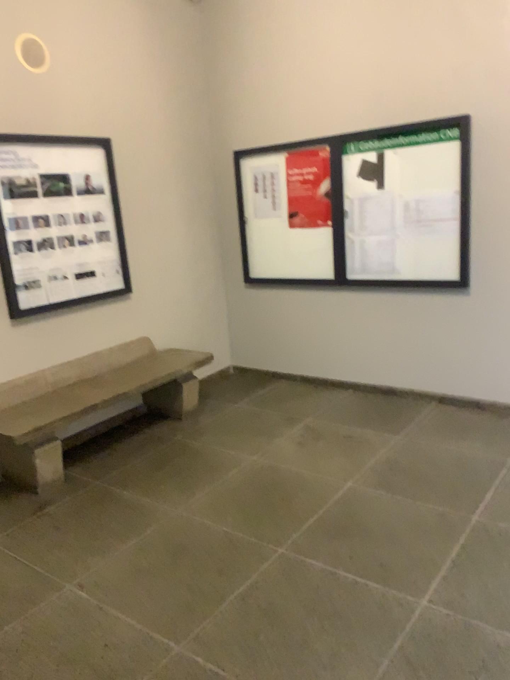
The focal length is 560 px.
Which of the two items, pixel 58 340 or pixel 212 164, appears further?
pixel 212 164

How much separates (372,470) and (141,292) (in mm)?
2275

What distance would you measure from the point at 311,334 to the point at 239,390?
0.78 metres

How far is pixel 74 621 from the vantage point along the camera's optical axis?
227cm

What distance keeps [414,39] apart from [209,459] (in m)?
3.09

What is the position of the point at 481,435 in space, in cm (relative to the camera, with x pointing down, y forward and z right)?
(67, 364, 147)

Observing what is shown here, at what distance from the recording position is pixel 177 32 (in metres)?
4.55

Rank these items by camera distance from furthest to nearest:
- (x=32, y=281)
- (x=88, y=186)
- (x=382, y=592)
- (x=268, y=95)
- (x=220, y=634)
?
(x=268, y=95), (x=88, y=186), (x=32, y=281), (x=382, y=592), (x=220, y=634)

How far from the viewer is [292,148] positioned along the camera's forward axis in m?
4.48

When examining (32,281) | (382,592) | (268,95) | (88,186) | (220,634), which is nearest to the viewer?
(220,634)

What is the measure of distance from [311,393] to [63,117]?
2.75 meters

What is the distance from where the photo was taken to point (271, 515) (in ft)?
9.55

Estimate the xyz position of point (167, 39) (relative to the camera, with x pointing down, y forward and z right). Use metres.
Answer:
(-2.32, 4.46, -0.69)

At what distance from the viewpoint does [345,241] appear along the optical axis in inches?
172

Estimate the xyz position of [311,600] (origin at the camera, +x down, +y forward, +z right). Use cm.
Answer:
(109, 228, 23)

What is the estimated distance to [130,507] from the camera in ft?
10.2

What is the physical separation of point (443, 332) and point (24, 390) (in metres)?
2.93

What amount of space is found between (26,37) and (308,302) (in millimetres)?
2745

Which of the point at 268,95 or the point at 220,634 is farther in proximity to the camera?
the point at 268,95

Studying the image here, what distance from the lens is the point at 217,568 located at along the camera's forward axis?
2.53m

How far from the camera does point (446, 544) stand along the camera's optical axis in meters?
2.56

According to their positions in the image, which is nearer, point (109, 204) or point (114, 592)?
point (114, 592)

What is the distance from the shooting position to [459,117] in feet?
12.1
